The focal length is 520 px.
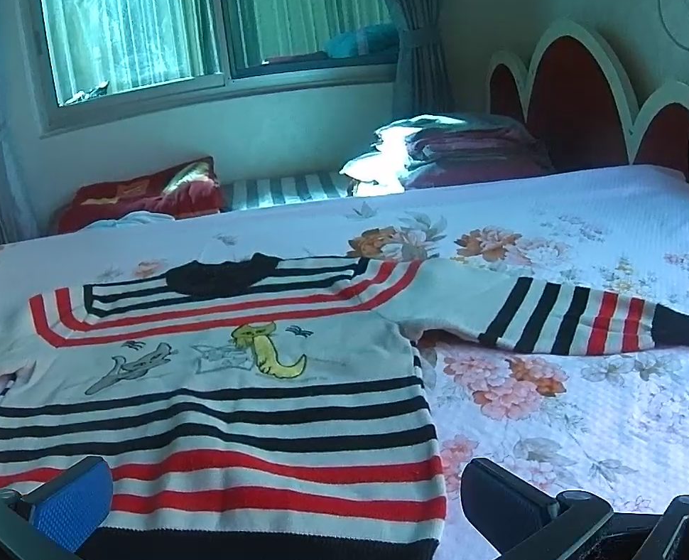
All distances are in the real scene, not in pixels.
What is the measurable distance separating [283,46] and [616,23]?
1.502 m

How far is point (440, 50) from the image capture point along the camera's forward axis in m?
2.103

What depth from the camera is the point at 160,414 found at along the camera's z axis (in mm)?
438

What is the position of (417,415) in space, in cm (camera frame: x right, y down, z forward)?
(6.2, 11.1, 42.7)

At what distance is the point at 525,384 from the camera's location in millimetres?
459

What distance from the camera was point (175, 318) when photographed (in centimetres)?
61.4

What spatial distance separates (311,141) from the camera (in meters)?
2.271

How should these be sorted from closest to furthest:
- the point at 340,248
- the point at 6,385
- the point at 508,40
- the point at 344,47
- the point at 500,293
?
the point at 6,385
the point at 500,293
the point at 340,248
the point at 508,40
the point at 344,47

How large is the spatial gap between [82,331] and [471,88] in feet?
6.817

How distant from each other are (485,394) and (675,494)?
0.194m

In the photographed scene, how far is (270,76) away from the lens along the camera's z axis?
2168mm

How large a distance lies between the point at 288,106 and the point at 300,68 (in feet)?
0.647

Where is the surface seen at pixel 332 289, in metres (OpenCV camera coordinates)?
(-0.014, 0.012, 0.649)

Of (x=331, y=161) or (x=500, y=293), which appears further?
(x=331, y=161)

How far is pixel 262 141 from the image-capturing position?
2238 millimetres

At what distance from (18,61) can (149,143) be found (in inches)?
29.65

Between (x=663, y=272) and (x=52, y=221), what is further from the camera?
(x=52, y=221)

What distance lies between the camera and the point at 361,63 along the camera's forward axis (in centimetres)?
222.8

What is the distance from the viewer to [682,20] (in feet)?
3.203

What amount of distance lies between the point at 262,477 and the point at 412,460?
0.114m

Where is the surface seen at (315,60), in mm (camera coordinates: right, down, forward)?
(-115, -1015, 2299)

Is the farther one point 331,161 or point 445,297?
point 331,161

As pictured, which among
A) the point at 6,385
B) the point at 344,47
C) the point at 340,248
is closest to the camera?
the point at 6,385
